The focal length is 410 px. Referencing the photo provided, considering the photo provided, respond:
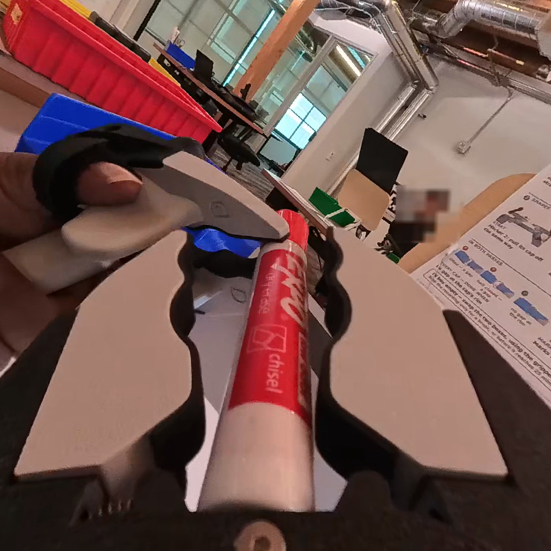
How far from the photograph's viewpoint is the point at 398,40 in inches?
177.57

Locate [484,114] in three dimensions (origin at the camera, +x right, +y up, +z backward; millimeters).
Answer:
(2445, 1918, -4863)

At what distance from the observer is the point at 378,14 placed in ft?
14.079

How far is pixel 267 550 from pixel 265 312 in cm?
4.6

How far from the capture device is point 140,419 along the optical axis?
2.71 inches

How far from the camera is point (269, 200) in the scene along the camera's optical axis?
2.528 metres

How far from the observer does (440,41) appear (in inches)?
190.90

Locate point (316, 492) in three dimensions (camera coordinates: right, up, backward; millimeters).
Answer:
(32, -181, -352)

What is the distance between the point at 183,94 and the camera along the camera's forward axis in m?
1.018

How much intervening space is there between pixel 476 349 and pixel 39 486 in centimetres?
8.0

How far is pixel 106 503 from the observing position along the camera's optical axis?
6.4 centimetres

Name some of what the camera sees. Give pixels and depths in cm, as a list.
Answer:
- red dry-erase marker [267,353]: 7.9 cm

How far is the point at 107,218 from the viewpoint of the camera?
14.0cm

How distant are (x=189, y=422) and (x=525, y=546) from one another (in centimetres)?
5.1
